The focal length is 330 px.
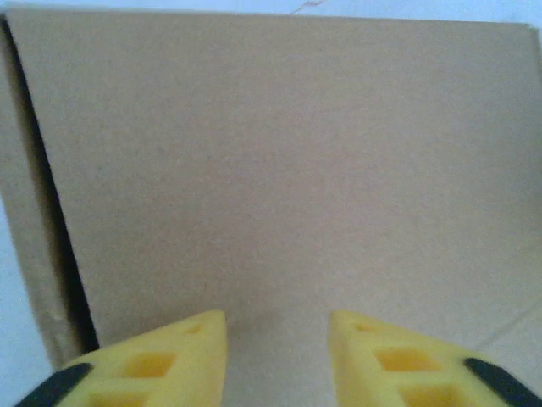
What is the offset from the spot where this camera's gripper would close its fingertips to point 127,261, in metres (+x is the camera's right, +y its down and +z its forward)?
(-0.049, -0.015, 0.016)

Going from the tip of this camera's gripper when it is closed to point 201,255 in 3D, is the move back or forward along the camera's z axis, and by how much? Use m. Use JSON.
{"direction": "forward", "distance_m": 0.029}

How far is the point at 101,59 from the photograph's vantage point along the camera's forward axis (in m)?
0.111

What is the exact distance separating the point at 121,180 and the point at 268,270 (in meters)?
0.064

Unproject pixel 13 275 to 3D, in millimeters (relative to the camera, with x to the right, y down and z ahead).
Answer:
(-95, 27, 122)

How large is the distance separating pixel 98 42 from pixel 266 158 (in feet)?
0.237

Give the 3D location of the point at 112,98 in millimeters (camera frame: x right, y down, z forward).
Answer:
(-54, -35, 112)

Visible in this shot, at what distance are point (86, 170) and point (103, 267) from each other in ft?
0.104

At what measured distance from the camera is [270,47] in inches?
5.88

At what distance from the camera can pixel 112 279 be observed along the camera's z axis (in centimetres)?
10.7

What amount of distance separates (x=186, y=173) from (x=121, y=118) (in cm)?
2.9

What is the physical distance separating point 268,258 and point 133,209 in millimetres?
54

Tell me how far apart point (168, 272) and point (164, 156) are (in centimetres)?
4.1

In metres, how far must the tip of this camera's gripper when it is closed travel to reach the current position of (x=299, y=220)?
0.059

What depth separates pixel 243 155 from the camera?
0.135 m

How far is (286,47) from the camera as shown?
6.04 inches

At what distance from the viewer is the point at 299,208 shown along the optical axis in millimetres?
145

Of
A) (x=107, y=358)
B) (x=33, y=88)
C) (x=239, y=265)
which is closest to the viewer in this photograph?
(x=107, y=358)

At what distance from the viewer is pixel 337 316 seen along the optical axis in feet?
0.279

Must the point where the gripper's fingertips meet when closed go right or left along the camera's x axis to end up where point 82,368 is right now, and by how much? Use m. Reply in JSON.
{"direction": "left", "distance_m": 0.037}

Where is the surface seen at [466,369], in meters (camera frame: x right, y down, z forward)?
(0.035, 0.030, 0.060)

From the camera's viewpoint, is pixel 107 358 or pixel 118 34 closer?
pixel 107 358

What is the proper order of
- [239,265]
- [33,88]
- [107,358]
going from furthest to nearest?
[239,265]
[33,88]
[107,358]

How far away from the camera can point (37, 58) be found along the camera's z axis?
0.102 metres

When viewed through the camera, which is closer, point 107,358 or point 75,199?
point 107,358

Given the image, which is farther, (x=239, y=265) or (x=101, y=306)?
(x=239, y=265)

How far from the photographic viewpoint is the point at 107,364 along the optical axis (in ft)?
0.208
